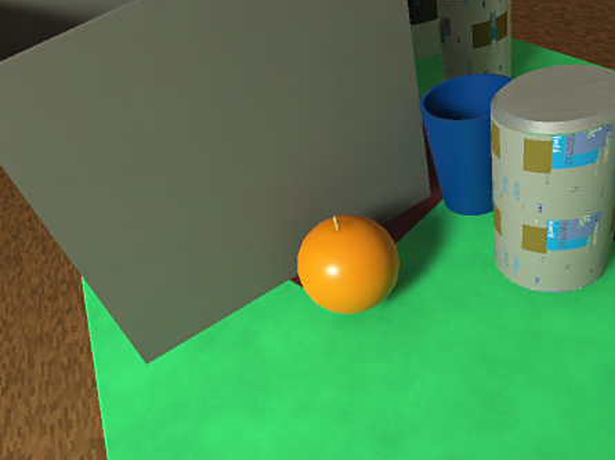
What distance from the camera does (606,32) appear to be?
2517 millimetres

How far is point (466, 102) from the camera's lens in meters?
0.410

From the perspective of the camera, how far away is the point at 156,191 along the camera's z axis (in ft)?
1.053

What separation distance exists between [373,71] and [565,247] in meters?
0.161

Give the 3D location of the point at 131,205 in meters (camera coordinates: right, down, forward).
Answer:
(-0.106, -0.015, 0.317)

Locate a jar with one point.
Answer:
[474,14]

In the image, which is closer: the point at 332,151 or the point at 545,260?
the point at 545,260

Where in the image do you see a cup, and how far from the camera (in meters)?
(463,138), 0.365 meters

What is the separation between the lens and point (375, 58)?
357 millimetres

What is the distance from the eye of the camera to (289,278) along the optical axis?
41.0 centimetres

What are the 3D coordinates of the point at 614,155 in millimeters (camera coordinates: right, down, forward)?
(153, -37, 282)

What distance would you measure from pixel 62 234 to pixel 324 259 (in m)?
0.157

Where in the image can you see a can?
(559, 174)

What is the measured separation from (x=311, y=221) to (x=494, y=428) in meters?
0.182

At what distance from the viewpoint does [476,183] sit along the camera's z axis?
0.391 m

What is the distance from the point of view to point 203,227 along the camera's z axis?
35.0 cm

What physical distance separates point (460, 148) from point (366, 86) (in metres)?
0.076

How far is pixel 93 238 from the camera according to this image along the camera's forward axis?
12.34 inches
